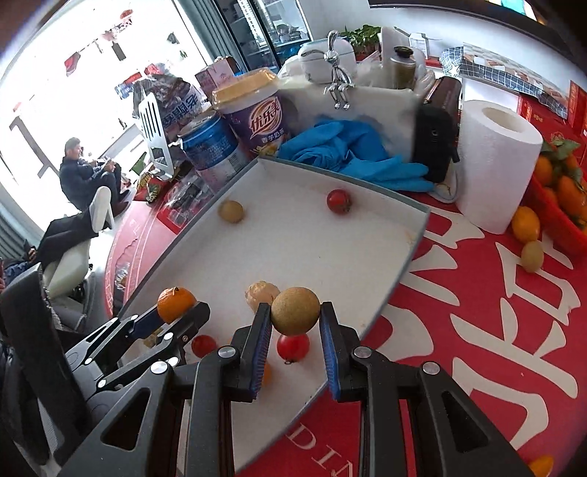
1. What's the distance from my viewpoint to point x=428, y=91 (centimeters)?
~15.4 cm
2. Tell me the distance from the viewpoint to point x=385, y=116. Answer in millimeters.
~170 mm
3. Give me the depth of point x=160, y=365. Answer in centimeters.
~6.2 cm
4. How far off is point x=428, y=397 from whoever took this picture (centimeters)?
~4.9 cm
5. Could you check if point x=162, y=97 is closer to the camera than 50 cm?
yes
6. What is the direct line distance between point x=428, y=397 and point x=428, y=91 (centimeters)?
~24.5 cm
